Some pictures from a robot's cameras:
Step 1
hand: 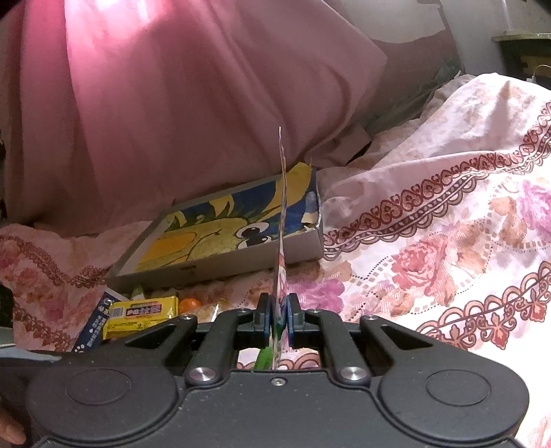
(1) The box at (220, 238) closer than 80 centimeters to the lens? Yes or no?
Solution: Yes.
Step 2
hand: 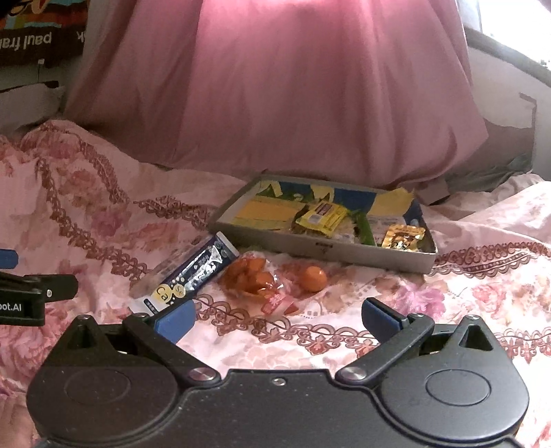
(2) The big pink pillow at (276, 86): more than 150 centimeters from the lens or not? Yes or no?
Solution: No.
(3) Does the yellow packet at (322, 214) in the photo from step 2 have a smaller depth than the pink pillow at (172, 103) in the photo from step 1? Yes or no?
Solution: Yes.
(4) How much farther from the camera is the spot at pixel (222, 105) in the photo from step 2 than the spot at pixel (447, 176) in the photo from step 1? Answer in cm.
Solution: 42.7 centimeters.
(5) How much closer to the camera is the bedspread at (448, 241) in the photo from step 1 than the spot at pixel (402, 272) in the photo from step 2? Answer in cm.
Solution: 10.9 centimeters.
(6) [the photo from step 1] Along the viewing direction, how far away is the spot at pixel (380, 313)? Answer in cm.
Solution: 20.3 centimeters.
